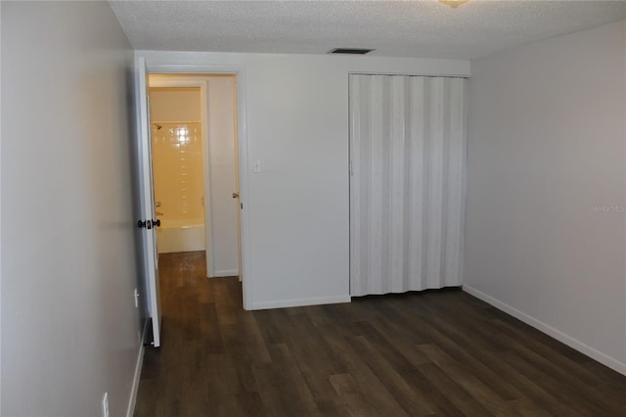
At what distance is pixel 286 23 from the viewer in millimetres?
3266

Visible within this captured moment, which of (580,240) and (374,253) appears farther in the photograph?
(374,253)

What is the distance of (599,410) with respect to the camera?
2859 mm

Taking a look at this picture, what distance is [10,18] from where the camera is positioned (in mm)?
1168

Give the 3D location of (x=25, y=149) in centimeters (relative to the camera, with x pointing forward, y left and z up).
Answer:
(125, 69, 14)

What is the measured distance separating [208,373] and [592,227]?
2.73 m

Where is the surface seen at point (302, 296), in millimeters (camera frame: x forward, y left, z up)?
(4699, 92, -788)

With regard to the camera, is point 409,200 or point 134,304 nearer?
point 134,304

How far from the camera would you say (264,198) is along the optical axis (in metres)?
4.49

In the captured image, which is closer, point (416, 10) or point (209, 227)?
point (416, 10)

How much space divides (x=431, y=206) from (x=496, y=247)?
713mm

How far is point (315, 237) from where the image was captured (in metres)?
4.66

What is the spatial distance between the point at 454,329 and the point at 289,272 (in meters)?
1.47

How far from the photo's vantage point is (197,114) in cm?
778

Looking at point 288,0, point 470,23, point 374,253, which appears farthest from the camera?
point 374,253

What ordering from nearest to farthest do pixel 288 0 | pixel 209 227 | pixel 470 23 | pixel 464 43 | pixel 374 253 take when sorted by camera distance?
pixel 288 0 → pixel 470 23 → pixel 464 43 → pixel 374 253 → pixel 209 227

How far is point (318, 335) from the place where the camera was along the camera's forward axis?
13.1ft

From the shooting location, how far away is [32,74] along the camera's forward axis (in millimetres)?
1335

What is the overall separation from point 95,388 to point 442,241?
12.1 ft

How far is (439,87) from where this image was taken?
4.82 meters

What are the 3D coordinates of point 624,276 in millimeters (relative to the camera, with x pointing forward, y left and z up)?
(3314, -1978, -432)

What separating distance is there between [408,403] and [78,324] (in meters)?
1.93

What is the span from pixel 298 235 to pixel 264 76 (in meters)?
1.39
